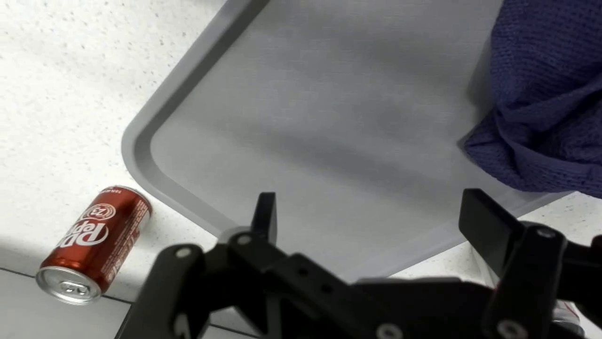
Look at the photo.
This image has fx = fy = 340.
need width of the can near (78, 271)
In cm, please. Just the number. -> 5.7
